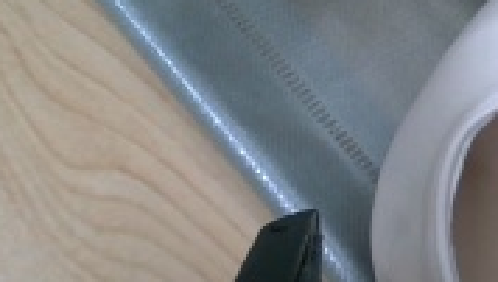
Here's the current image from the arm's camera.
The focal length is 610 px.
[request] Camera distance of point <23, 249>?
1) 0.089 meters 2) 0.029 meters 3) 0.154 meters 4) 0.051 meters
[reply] 3
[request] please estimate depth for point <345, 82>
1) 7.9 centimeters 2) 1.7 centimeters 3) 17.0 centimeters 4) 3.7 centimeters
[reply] 3
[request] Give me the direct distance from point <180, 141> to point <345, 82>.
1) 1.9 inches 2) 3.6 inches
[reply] 1
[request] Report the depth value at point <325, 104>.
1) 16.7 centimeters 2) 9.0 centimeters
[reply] 1
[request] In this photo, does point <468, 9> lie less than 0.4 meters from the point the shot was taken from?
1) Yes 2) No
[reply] 1
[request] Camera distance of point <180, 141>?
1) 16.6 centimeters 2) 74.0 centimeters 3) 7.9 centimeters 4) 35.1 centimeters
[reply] 1
